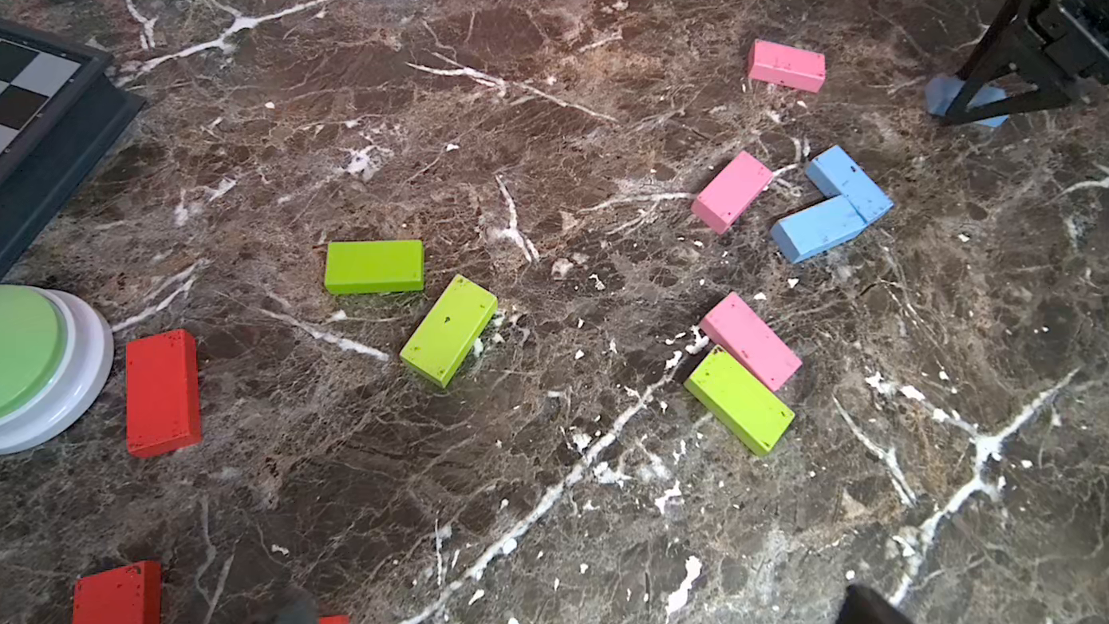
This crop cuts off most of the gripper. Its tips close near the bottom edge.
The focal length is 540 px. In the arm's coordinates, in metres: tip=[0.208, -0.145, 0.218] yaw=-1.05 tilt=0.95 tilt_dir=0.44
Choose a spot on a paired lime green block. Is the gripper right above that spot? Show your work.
Paired lime green block: at (723, 384)
Going straight down, the gripper lands at: (528, 609)
Offset right in the image ~ 0.113 m
Offset up in the image ~ 0.113 m
Image right, in the arm's axes = (cos(yaw), sin(yaw)) = (cos(-1.05), sin(-1.05)) = (0.498, -0.867)
Image up, in the arm's axes = (-sin(yaw), cos(yaw)) = (0.867, 0.498)
Move = offset right * image right + offset up * image up = 0.113 * (0.498, -0.867) + 0.113 * (0.867, 0.498) = (0.154, -0.042) m
New position = tip + move = (0.208, -0.145) + (0.154, -0.042) = (0.362, -0.187) m
Length of the move = sqrt(0.154**2 + (-0.042)**2) = 0.160 m
Lined up (within 0.02 m)? 0.160 >= 0.02, so no
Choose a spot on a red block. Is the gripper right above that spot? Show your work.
Red block: at (116, 610)
Going straight down, the gripper lands at: (528, 609)
Offset right in the image ~ -0.192 m
Offset up in the image ~ -0.001 m
Image right, in the arm's axes = (cos(yaw), sin(yaw)) = (cos(-1.05), sin(-1.05)) = (0.498, -0.867)
Image up, in the arm's axes = (-sin(yaw), cos(yaw)) = (0.867, 0.498)
Move = offset right * image right + offset up * image up = -0.192 * (0.498, -0.867) + (-0.001) * (0.867, 0.498) = (-0.096, 0.166) m
New position = tip + move = (0.208, -0.145) + (-0.096, 0.166) = (0.112, 0.021) m
Length of the move = sqrt((-0.096)**2 + 0.166**2) = 0.192 m
Lined up (within 0.02 m)? 0.192 >= 0.02, so no
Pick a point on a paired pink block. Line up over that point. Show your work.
Paired pink block: at (728, 324)
Going straight down, the gripper lands at: (528, 609)
Offset right in the image ~ 0.122 m
Offset up in the image ~ 0.150 m
Image right, in the arm's axes = (cos(yaw), sin(yaw)) = (cos(-1.05), sin(-1.05)) = (0.498, -0.867)
Image up, in the arm's axes = (-sin(yaw), cos(yaw)) = (0.867, 0.498)
Move = offset right * image right + offset up * image up = 0.122 * (0.498, -0.867) + 0.150 * (0.867, 0.498) = (0.191, -0.031) m
New position = tip + move = (0.208, -0.145) + (0.191, -0.031) = (0.399, -0.176) m
Length of the move = sqrt(0.191**2 + (-0.031)**2) = 0.193 m
Already lined up (within 0.02 m)? 0.193 >= 0.02, so no
